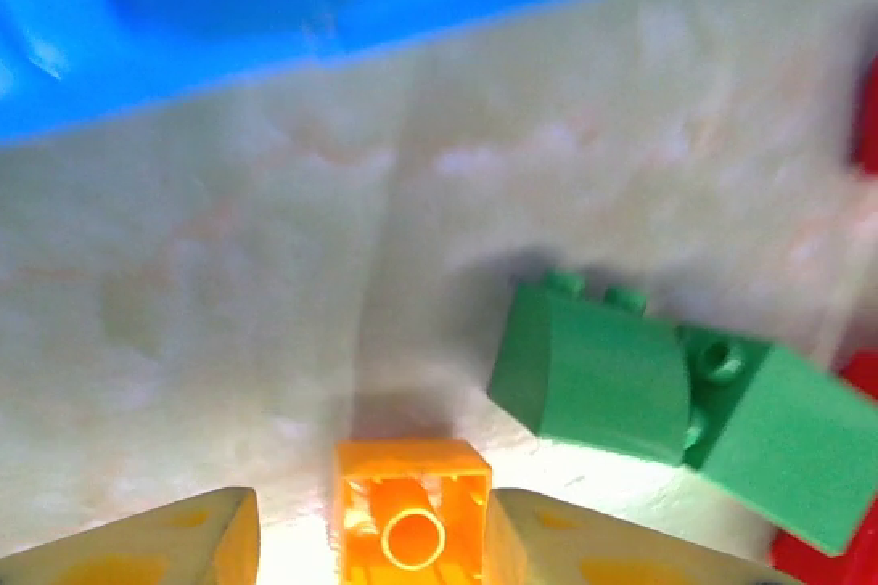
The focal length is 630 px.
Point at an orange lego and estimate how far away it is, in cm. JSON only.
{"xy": [412, 499], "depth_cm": 13.3}
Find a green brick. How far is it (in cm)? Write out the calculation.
Pixel: (787, 442)
Opposite edges: (730, 491), (809, 364)
Size in the image = √((809 − 730)² + (491 − 364)²) = 150 px
True size ≈ 3.0 cm
Distance from the camera = focal length × true size / size in the image = 630 × 3.0 / 150 = 12.6 cm
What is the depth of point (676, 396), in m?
0.13
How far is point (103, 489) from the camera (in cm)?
14.3
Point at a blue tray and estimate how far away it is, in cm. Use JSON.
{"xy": [12, 18], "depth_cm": 7.5}
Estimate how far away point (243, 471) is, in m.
0.15
